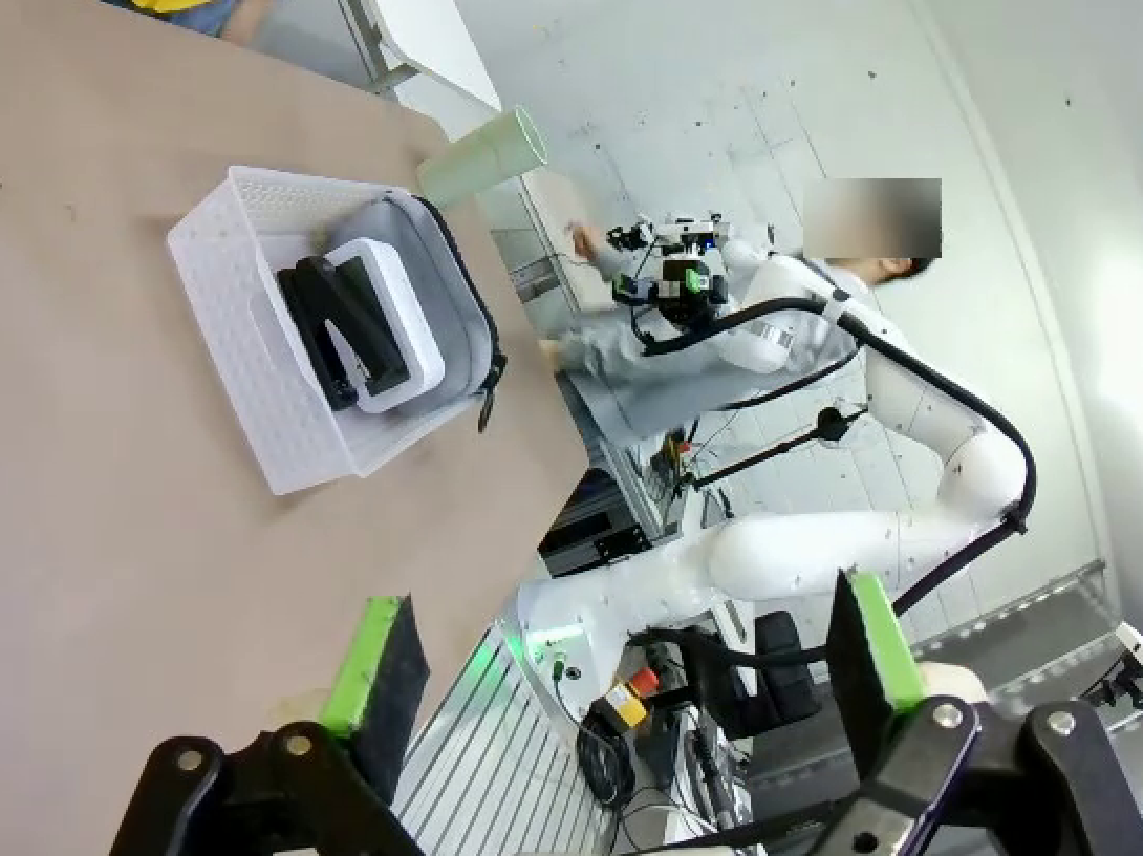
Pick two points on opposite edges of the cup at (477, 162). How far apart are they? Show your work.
Real size: about 7.4 cm
Endpoints: (465, 136), (490, 187)
Apparent size = sqrt((490 - 465)^2 + (187 - 136)^2) = 57 px
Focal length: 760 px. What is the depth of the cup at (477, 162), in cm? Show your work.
Distance from the camera = focal length * real size / apparent size = 760 * 7.4 / 57 = 98.7 cm
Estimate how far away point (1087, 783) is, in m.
0.066
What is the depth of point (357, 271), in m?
0.594
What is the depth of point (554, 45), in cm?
343.0
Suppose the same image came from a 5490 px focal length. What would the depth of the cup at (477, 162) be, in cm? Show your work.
Distance from the camera = focal length * real size / apparent size = 5490 * 7.4 / 57 = 712.7 cm
